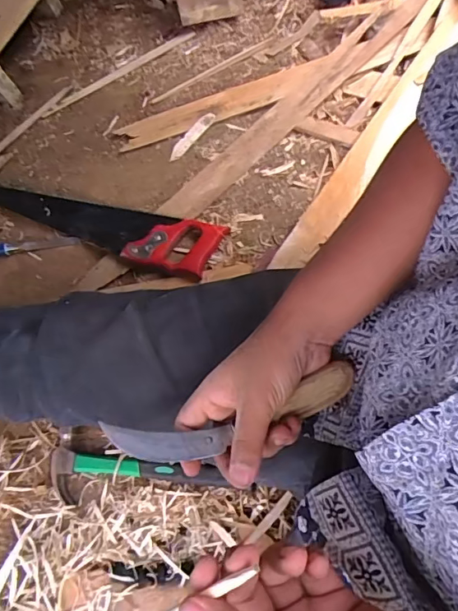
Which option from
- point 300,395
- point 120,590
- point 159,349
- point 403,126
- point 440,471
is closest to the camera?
point 440,471

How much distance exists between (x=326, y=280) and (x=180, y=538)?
1.197 ft

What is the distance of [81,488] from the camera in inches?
24.08

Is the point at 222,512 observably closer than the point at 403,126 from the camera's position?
Yes

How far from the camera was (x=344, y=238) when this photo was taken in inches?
14.17

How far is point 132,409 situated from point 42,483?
0.25 meters

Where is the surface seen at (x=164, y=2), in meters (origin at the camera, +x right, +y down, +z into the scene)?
(-0.141, -0.657, 0.998)

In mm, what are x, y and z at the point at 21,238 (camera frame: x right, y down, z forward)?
(-364, -118, 807)

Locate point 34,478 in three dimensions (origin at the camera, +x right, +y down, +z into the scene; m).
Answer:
(-0.259, 0.230, 0.618)

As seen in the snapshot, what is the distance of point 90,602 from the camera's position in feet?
1.75

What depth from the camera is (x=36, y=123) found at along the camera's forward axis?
90.4 centimetres

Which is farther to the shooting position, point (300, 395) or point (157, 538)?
point (157, 538)

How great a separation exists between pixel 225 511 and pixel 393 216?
1.247ft

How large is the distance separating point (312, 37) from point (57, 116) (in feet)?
1.67

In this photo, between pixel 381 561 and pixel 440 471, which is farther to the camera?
pixel 381 561

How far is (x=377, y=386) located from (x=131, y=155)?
0.67 m

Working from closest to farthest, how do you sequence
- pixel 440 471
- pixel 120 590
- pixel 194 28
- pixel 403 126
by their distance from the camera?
pixel 440 471
pixel 120 590
pixel 403 126
pixel 194 28

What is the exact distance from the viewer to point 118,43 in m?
0.97

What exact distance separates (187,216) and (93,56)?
0.51m

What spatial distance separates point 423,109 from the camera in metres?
0.35

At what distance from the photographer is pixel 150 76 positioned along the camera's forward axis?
0.90 m

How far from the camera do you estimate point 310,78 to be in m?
0.79

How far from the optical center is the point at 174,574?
52.1 cm
